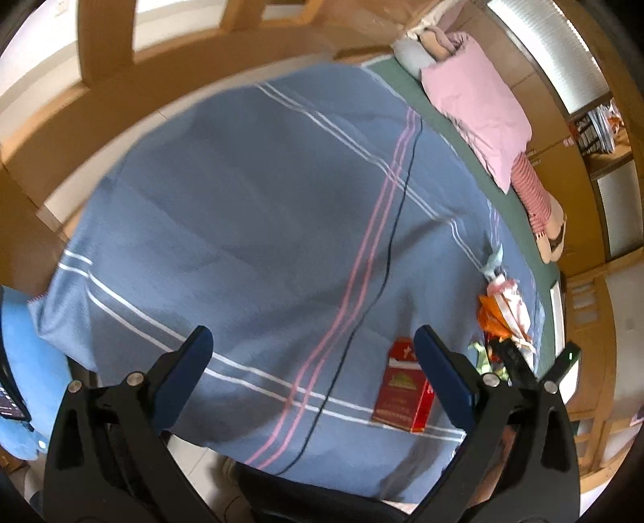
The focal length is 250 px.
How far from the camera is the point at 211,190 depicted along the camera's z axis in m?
0.201

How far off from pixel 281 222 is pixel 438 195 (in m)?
0.298

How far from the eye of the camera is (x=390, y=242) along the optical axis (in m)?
0.284

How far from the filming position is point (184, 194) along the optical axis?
18.8 cm

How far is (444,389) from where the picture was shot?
0.075 metres

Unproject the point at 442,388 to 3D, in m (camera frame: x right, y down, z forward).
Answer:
(0.051, 0.051, 0.077)

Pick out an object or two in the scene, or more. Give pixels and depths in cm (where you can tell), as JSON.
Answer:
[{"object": "blue striped blanket", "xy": [250, 225], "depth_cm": 20.9}, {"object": "thin black cable", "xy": [394, 227]}, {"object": "red cigarette pack", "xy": [403, 392], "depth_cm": 20.1}]

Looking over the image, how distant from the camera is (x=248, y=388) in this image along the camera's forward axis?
170mm

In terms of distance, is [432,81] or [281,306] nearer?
[281,306]

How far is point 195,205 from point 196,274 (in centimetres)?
6.0

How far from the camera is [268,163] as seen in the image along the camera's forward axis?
9.29 inches

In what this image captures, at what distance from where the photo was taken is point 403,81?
0.511 meters

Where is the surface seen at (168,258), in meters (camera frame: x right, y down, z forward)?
(-0.111, -0.001, 0.168)

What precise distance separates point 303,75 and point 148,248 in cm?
34.3

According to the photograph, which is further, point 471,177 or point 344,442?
point 471,177

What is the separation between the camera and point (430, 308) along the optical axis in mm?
288

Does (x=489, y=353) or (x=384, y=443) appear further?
(x=489, y=353)

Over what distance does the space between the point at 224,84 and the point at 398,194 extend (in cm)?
26.4
